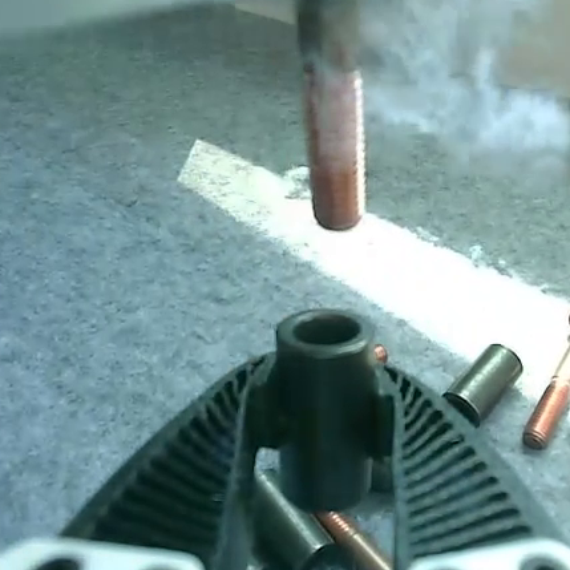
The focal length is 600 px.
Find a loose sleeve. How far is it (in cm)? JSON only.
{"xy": [481, 383], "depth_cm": 22.6}
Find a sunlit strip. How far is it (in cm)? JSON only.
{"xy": [448, 286], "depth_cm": 29.0}
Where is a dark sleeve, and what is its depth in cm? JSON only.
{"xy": [326, 433], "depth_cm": 11.2}
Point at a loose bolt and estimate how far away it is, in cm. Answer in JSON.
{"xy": [564, 371], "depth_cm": 23.8}
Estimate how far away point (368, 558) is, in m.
0.18
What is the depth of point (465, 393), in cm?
22.2
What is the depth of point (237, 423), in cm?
10.2
